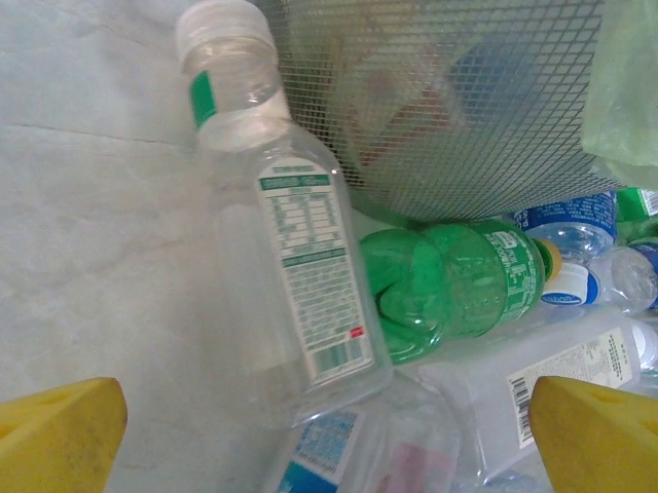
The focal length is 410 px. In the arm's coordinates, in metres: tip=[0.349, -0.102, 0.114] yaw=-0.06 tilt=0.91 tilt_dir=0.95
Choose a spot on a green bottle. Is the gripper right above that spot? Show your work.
Green bottle: pixel (441, 282)
Going straight down, the gripper lands at: (199, 384)
Error right in the picture ≈ 0.089 m
Error up in the picture ≈ 0.042 m
Picture right, in the arm's axes = (cos(yaw), sin(yaw)) = (cos(-0.06), sin(-0.06)) = (0.998, -0.060)
Picture up, in the arm's axes = (-sin(yaw), cos(yaw)) = (0.060, 0.998)
Move = error right × picture right + error up × picture up = 0.089 × (0.998, -0.060) + 0.042 × (0.060, 0.998) = (0.091, 0.037) m
Goal = tip + move = (0.349, -0.102) + (0.091, 0.037) = (0.440, -0.065) m
Distance to move = √(0.091² + 0.037²) = 0.098 m
Lined up (within 0.02 m)? 0.098 ≥ 0.02, so no
